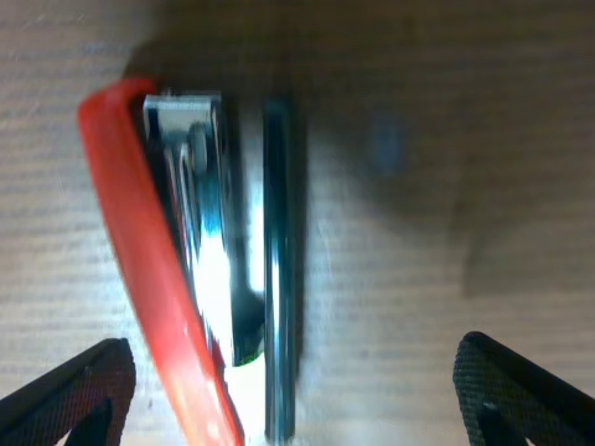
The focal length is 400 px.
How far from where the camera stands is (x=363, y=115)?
0.291 ft

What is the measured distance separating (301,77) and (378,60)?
0.64 inches

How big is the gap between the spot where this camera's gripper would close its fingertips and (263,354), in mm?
9

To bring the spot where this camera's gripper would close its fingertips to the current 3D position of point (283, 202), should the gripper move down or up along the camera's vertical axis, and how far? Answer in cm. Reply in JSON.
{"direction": "up", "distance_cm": 3.9}

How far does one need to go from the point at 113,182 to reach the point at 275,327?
0.048 meters

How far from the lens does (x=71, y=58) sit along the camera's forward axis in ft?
0.278

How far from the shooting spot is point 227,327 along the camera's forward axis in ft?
0.309

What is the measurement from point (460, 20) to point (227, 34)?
4.7 centimetres

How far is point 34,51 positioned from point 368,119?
0.073 meters

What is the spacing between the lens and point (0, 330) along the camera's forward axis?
120mm

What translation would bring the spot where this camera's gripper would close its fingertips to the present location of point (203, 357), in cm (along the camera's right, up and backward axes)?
(-2.0, 0.3, 0.1)

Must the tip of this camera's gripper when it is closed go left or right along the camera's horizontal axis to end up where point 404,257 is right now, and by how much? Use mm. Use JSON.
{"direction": "right", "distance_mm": 29}

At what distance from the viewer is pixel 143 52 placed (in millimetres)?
84

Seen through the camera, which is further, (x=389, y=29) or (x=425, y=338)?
(x=425, y=338)

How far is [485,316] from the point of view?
11.3 centimetres

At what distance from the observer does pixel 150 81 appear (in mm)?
82

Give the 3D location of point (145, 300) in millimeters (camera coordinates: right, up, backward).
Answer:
(-33, -17, -86)

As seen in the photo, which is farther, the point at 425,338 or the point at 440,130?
the point at 425,338

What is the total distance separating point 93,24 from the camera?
0.082m

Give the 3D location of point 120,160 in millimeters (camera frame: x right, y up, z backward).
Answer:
(-32, 12, -73)

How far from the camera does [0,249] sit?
0.107 meters

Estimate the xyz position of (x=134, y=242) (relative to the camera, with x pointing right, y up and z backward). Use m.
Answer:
(-0.032, -0.004, -0.080)

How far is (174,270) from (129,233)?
12 mm
